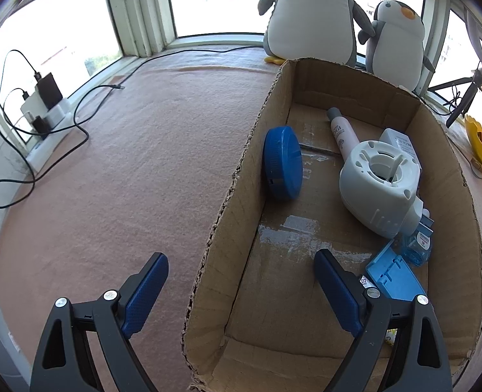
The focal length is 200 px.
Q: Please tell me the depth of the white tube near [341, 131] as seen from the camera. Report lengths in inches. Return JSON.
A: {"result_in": 6.1}
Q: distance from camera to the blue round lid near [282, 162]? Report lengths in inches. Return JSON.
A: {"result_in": 4.3}
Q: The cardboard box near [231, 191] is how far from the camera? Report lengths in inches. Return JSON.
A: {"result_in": 3.2}
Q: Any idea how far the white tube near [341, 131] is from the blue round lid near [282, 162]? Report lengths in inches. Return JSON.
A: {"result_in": 3.6}
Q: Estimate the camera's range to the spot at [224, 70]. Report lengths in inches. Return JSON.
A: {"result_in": 11.3}
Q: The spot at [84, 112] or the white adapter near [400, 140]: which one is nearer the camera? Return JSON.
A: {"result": "white adapter near [400, 140]"}
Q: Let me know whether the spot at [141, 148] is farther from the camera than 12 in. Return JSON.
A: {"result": false}
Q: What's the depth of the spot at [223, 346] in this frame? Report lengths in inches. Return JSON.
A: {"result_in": 3.5}
